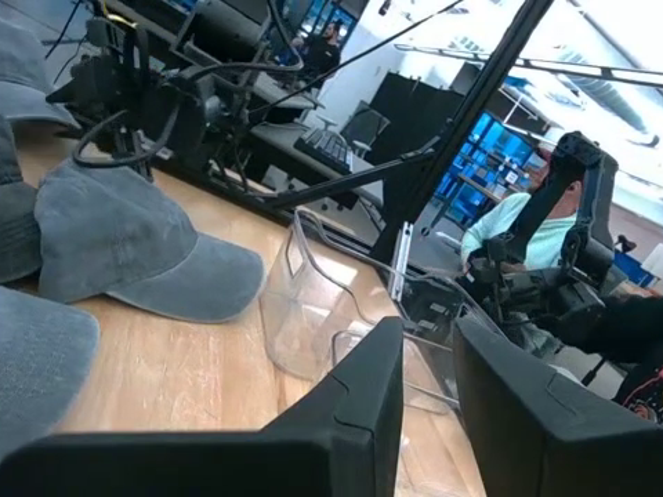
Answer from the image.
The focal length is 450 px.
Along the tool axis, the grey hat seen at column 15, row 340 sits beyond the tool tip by 10.8cm.
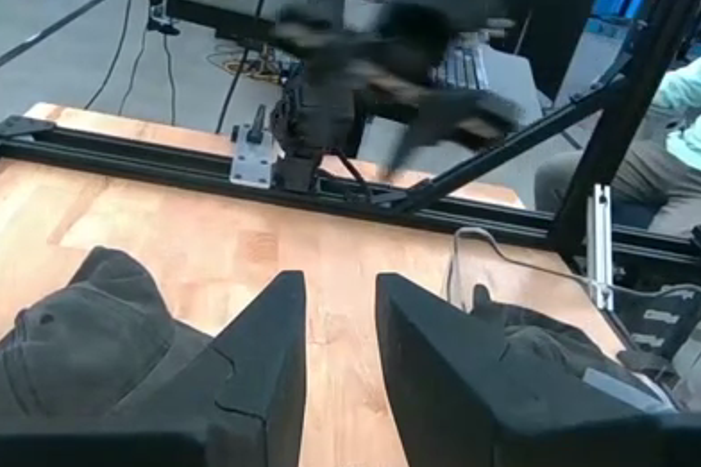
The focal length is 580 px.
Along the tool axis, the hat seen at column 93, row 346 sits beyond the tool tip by 24.2cm.
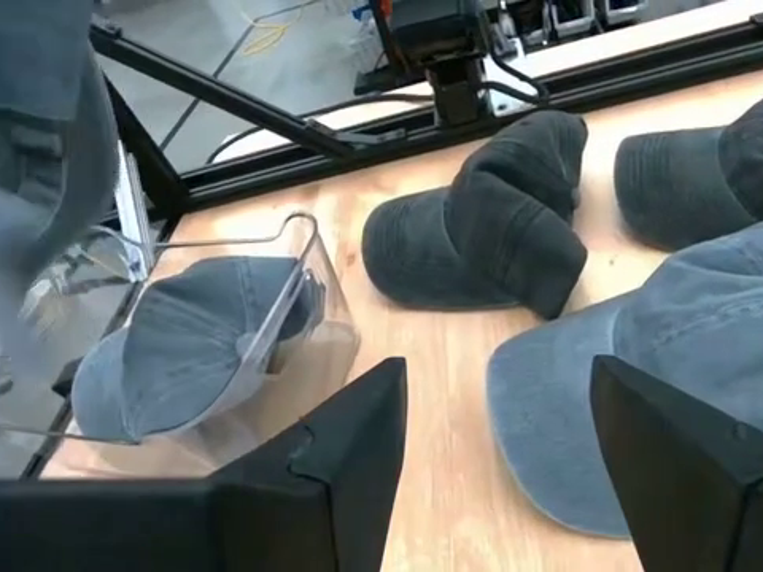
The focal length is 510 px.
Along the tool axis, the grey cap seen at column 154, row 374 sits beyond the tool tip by 15.2cm.
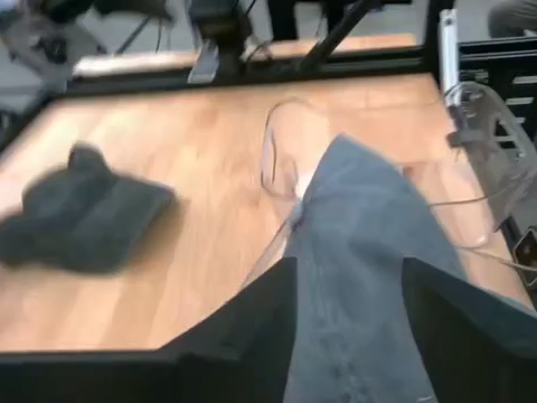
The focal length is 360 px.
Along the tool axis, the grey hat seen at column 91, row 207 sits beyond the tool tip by 30.0cm.
